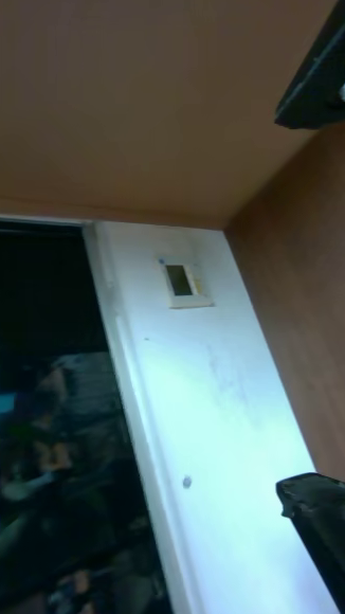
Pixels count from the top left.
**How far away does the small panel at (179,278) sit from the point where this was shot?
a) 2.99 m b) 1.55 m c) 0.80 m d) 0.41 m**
c)

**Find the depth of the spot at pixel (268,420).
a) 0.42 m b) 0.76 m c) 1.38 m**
b)

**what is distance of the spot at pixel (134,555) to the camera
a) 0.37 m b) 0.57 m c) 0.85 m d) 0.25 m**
b)

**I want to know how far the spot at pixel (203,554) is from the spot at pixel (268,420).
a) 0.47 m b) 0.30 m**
b)

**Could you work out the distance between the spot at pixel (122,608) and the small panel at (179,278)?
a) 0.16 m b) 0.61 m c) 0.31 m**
b)

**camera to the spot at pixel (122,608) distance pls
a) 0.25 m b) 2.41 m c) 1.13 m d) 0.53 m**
d)

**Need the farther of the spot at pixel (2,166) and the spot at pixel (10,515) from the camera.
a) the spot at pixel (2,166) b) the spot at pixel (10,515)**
a)

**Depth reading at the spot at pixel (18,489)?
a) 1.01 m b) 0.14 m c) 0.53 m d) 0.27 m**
c)

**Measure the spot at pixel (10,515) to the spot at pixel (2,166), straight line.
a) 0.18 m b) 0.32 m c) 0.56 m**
c)

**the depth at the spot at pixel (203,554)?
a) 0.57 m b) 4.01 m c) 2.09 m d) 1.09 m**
a)

